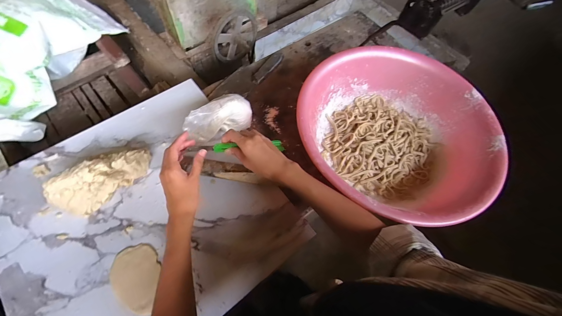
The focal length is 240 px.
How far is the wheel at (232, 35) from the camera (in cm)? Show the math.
Edge pixels: (234, 9), (234, 60)
Real span ~ 18.9 cm
Apparent span = 60 - 9 = 51 px
Depth = focal length * real span / apparent span = 240 * 18.9 / 51 = 88.9 cm
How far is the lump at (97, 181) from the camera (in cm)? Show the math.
Edge pixels: (47, 202), (148, 150)
Real span ~ 22.1 cm
Apparent span = sqrt((148 - 47)**2 + (202 - 150)**2) = 114 px
Depth = focal length * real span / apparent span = 240 * 22.1 / 114 = 46.5 cm
